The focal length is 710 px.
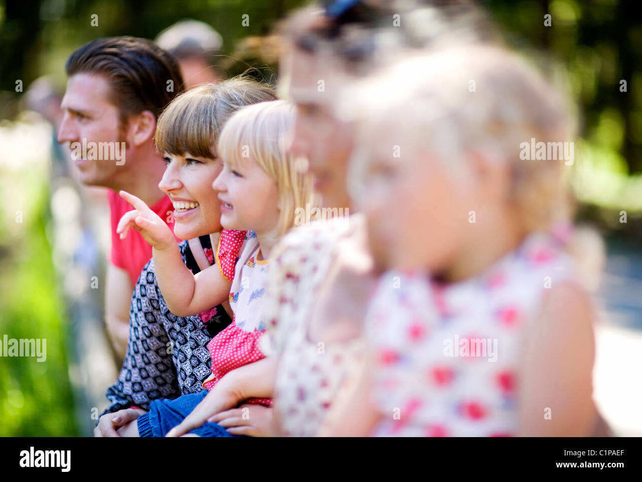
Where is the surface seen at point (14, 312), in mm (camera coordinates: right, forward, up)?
(-2268, 5249, -531)

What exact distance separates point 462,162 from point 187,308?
1.14 meters

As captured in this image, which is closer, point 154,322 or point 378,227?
point 378,227

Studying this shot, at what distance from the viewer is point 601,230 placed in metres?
12.1

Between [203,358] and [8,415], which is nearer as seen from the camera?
[203,358]

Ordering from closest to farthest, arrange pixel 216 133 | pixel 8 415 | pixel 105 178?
pixel 216 133 < pixel 105 178 < pixel 8 415

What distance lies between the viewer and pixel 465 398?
4.09 feet

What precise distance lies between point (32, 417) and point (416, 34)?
3.73 metres

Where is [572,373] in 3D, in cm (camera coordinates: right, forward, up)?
(42, 119, -22)

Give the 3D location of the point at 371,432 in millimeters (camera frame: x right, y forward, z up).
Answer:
(99, 1381, -372)

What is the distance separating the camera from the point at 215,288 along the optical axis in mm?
2118

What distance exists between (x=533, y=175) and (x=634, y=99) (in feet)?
45.4

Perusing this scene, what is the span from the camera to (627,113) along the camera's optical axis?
43.1 ft

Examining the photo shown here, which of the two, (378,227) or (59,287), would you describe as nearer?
(378,227)

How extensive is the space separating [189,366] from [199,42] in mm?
3055

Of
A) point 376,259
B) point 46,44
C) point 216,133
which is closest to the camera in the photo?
point 376,259

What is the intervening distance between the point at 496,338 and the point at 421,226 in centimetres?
23

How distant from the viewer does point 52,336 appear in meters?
4.98

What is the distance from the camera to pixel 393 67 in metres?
1.41

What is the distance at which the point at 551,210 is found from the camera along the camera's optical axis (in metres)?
1.29

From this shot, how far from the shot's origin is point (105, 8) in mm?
11230

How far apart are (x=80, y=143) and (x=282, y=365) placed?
4.76 feet

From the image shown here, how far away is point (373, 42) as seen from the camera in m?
1.56
